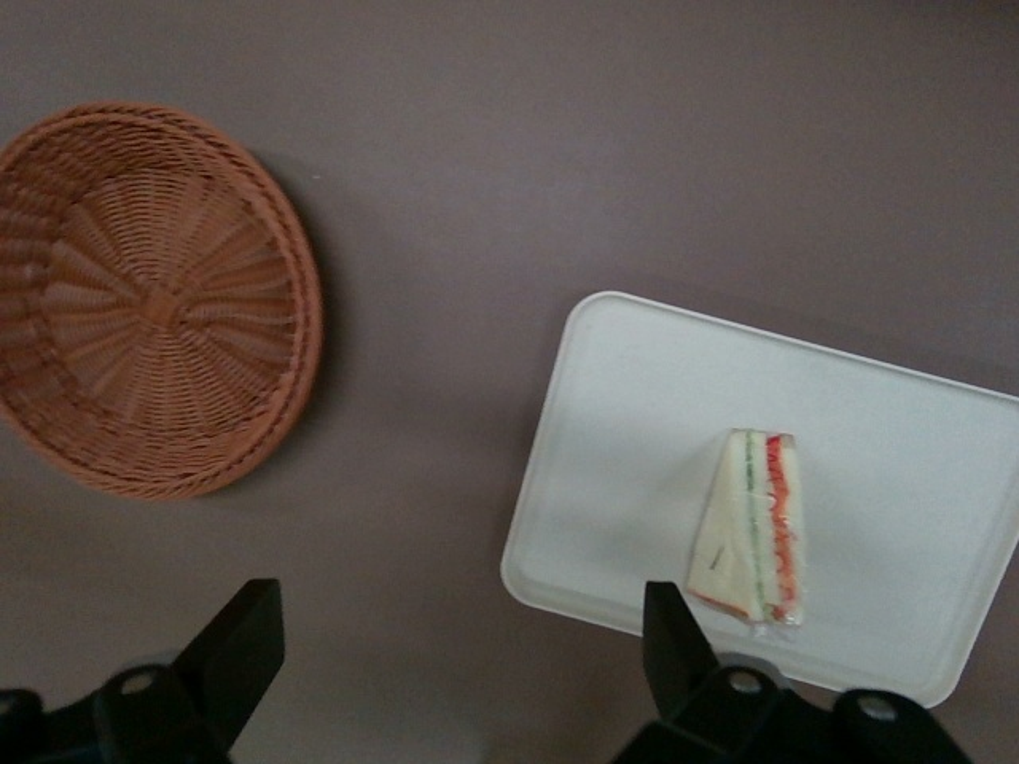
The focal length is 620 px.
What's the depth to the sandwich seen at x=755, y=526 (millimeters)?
In this image, the depth of the sandwich seen at x=755, y=526 is roughly 437 millimeters.

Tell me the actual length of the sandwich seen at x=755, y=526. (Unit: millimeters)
The length of the sandwich seen at x=755, y=526 is about 137 millimeters.

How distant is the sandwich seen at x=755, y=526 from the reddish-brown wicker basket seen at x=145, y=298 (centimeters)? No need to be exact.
The actual distance between the reddish-brown wicker basket seen at x=145, y=298 and the sandwich seen at x=755, y=526 is close to 50 centimeters.

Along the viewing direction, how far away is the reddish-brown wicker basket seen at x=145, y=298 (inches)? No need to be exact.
Measured from the camera, the reddish-brown wicker basket seen at x=145, y=298 is 20 inches away.

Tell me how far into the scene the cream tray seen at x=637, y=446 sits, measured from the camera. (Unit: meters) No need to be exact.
The cream tray seen at x=637, y=446 sits 0.49 meters from the camera.

